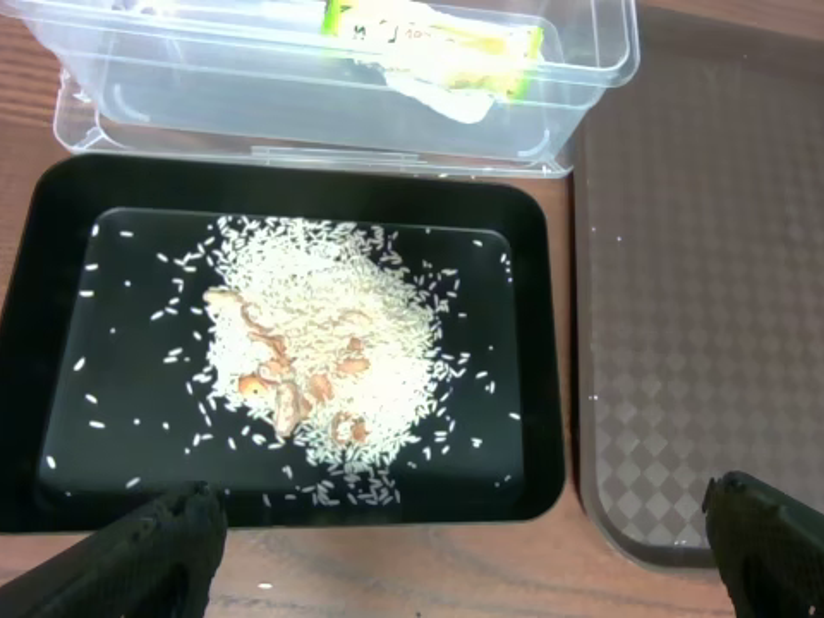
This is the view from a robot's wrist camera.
Robot, is the black tray at (148,198) under 45 cm from your finger tips?
yes
How much lateral travel brings the tool tip in line with the brown tray at (785,361) in centimeters? Tell me briefly.
Looks like 21.5 cm to the right.
How much distance separates the camera from the brown tray at (785,361) in centimeters? Tell me briefly.
About 36.6 cm from the camera.
